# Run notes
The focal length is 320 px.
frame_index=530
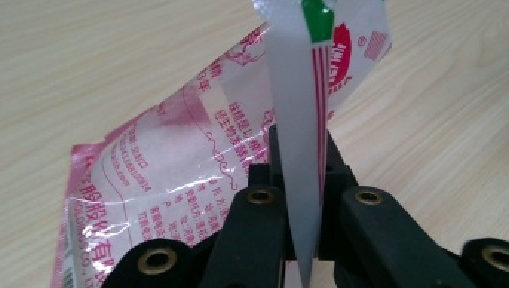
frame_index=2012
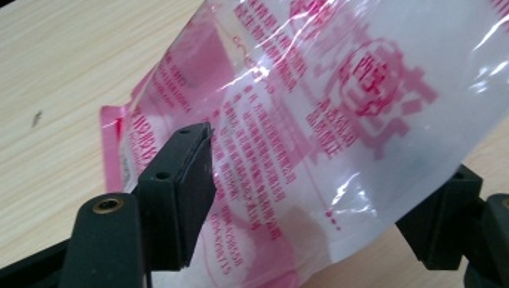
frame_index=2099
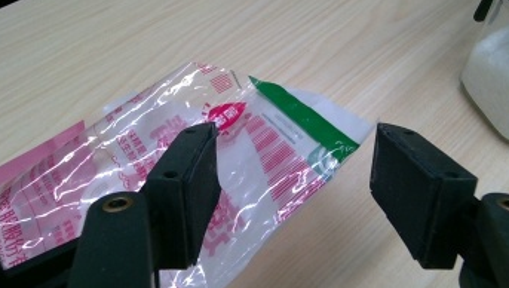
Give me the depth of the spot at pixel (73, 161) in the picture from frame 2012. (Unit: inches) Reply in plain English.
It's roughly 8.4 in from the lens.
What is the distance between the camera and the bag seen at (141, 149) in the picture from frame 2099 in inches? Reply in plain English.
6.9 in or so.
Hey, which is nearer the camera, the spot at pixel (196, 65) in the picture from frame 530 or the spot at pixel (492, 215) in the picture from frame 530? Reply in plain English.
The nearer one is the spot at pixel (492, 215) in the picture from frame 530.
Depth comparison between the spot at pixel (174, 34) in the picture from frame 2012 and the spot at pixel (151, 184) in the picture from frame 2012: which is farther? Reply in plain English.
The farther one is the spot at pixel (174, 34) in the picture from frame 2012.
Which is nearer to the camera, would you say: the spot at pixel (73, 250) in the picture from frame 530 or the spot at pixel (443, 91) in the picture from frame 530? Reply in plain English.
The spot at pixel (73, 250) in the picture from frame 530 sits closer.
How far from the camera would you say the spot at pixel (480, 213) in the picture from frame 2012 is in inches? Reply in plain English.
2.8 in, roughly.
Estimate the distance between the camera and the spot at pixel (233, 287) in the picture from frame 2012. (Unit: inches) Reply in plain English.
Around 4.9 in.
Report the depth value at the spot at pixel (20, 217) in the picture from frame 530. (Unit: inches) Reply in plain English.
The spot at pixel (20, 217) in the picture from frame 530 sits about 7.3 in away.
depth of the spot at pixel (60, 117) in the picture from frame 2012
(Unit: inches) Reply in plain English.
9.5 in, roughly.
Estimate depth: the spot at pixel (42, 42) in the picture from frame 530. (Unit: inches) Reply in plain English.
11.4 in or so.
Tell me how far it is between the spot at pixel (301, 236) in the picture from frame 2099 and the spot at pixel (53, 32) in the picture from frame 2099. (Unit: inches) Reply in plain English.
About 13.0 in.
